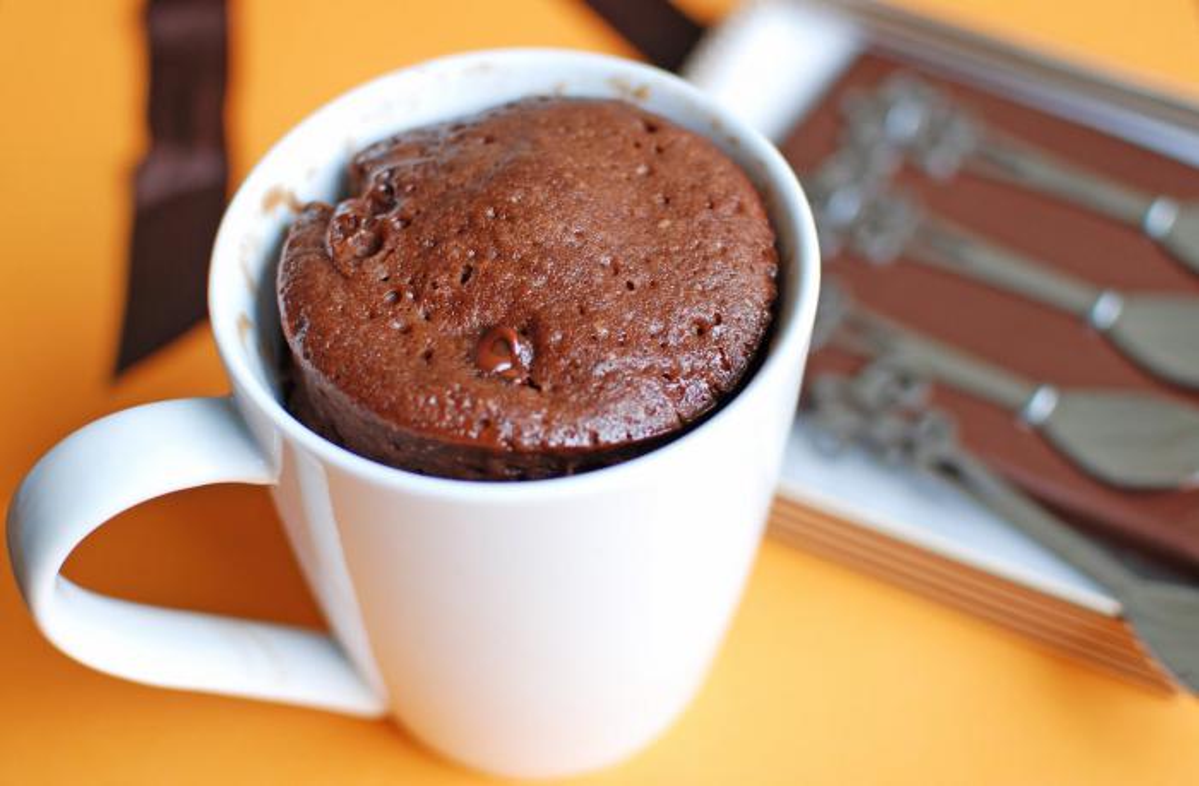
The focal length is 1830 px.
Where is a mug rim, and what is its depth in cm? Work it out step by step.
Location: (557, 485)
Edge pixels: (218, 341), (814, 233)
Apparent size = sqrt((814 - 218)^2 + (341 - 233)^2) = 606 px
Physical size ≈ 8.5 cm
Distance from the camera = focal length * physical size / apparent size = 1830 * 8.5 / 606 = 25.7 cm
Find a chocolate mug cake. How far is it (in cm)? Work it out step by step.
Location: (528, 290)
Edge pixels: (288, 341), (771, 242)
Apparent size = sqrt((771 - 288)^2 + (341 - 242)^2) = 493 px
Physical size ≈ 7.0 cm
Distance from the camera = focal length * physical size / apparent size = 1830 * 7.0 / 493 = 26.0 cm
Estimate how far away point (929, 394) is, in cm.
34.8
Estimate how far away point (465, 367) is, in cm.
25.1
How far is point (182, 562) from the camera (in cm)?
33.6
